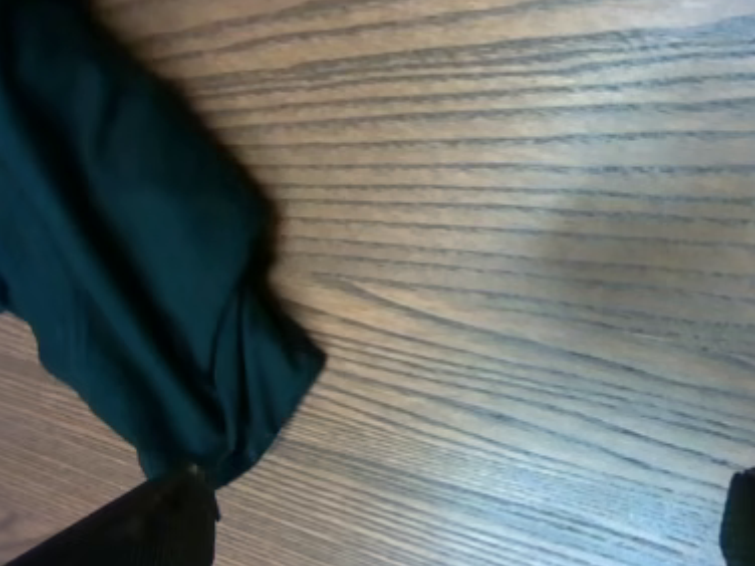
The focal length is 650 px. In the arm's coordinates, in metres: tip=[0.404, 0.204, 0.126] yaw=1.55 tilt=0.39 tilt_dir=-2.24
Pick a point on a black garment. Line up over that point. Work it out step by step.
Black garment: at (13, 133)
Spot straight below the gripper: (593, 293)
Gap right in the image ≈ -0.212 m
Gap up in the image ≈ 0.052 m
Image right, in the arm's axes = (cos(yaw), sin(yaw)) = (cos(1.55), sin(1.55)) = (0.021, 1.000)
Image up, in the arm's axes = (-sin(yaw), cos(yaw)) = (-1.000, 0.021)
Move = gap right × image right + gap up × image up = -0.212 × (0.021, 1.000) + 0.052 × (-1.000, 0.021) = (-0.056, -0.211) m
New position = tip + move = (0.404, 0.204) + (-0.056, -0.211) = (0.348, -0.007) m
Length of the move = √((-0.056)² + (-0.211)²) = 0.218 m
Lined up already (within 0.02 m)? 0.218 ≥ 0.02, so no
